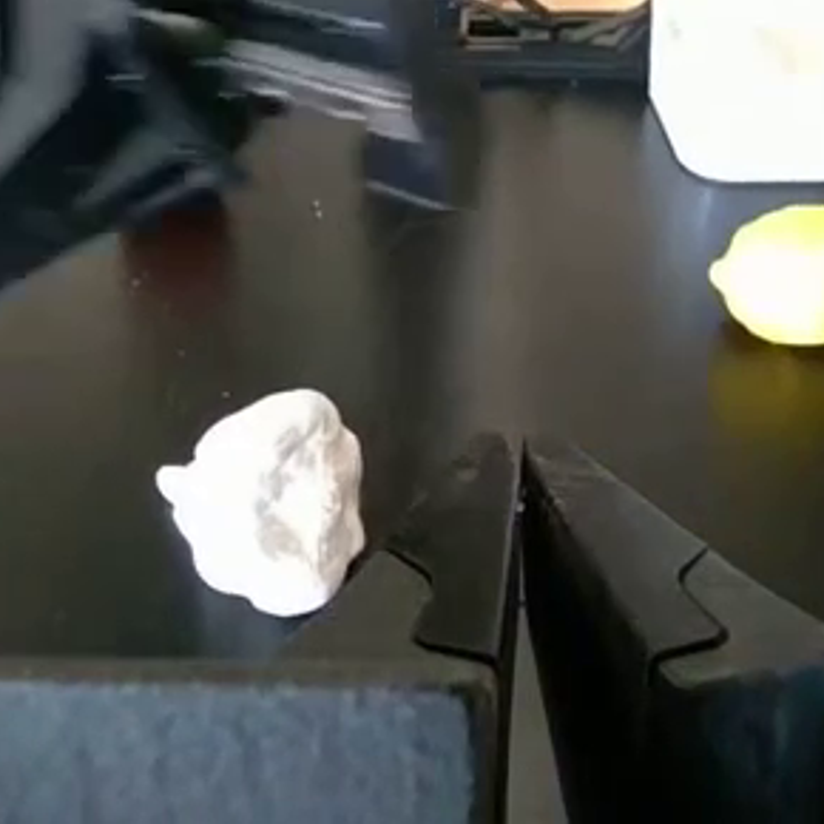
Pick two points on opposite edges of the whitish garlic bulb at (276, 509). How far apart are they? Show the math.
Physical size ≈ 5.1 cm
Opposite edges: (190, 553), (361, 467)
Apparent size = √((361 − 190)² + (553 − 467)²) = 191 px
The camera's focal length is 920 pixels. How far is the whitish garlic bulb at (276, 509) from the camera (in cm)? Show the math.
Depth = focal length × physical size / apparent size = 920 × 5.1 / 191 = 24.6 cm
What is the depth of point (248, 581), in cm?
24.3
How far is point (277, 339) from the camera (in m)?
0.356
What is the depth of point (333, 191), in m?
0.447
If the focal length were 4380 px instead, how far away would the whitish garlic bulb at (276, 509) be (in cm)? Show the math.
Depth = focal length × physical size / apparent size = 4380 × 5.1 / 191 = 117.0 cm
